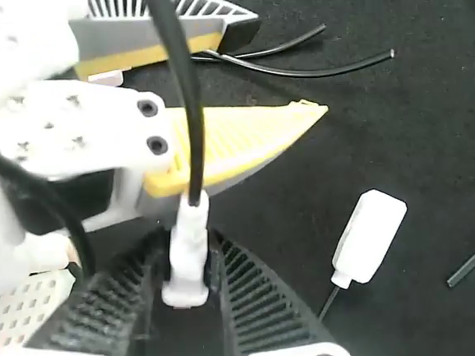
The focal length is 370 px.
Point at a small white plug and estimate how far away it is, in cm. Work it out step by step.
Pixel: (185, 261)
Endpoints: (170, 249), (207, 250)
Apparent span = sqrt((207 - 170)**2 + (250 - 249)**2) = 37 px
Real span ~ 1.2 cm
Distance from the camera = focal length * real span / apparent span = 370 * 1.2 / 37 = 12.0 cm
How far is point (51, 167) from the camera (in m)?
0.079
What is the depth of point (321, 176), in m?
0.240
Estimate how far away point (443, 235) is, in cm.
22.6
